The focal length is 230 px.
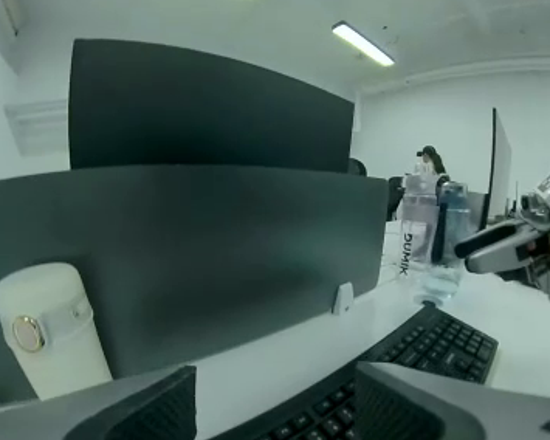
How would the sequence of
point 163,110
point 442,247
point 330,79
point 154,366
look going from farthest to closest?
point 330,79
point 442,247
point 163,110
point 154,366

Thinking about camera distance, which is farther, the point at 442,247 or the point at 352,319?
the point at 442,247

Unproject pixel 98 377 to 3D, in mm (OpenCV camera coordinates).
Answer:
(-156, 132, 145)

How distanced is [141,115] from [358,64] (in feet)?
14.156

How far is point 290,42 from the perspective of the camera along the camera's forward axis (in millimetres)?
3051

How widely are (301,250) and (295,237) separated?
2.4 centimetres

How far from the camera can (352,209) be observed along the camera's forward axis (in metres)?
0.399

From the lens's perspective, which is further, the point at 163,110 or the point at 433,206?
the point at 433,206

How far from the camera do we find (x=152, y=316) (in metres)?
0.230

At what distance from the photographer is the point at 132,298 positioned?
0.215 metres

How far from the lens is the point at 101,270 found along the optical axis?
0.195m

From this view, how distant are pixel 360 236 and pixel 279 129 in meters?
0.264

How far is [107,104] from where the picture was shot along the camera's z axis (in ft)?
0.943

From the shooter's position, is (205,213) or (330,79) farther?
(330,79)

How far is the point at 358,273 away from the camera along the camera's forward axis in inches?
17.56

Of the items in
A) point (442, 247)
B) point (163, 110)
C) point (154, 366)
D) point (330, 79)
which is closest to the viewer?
point (154, 366)

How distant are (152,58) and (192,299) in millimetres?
364

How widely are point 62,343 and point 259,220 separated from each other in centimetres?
23.8

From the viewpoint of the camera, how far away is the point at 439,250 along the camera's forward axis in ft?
1.480

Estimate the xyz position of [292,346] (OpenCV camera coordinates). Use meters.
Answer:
(0.025, 0.175, 0.296)

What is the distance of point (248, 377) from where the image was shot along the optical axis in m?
0.235

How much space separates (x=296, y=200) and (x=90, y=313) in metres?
0.271

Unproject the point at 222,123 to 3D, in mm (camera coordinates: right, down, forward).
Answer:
(-90, -171, 400)
